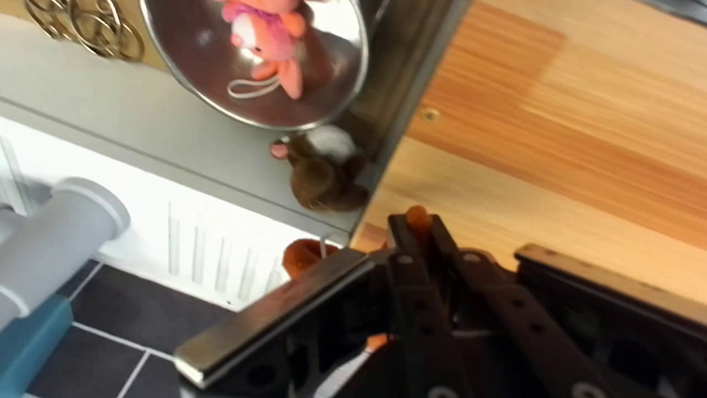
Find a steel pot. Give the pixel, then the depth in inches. 190,39, 9.4 inches
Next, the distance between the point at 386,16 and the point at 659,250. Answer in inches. I get 7.2 inches.
